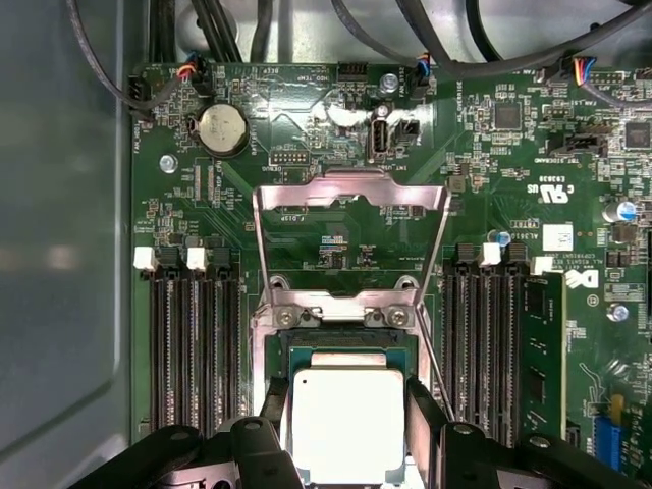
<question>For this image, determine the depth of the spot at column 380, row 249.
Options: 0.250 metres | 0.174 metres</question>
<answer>0.174 metres</answer>
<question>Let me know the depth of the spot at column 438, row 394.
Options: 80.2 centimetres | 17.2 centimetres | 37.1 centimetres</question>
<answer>17.2 centimetres</answer>
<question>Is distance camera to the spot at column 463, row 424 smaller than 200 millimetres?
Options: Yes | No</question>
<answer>Yes</answer>
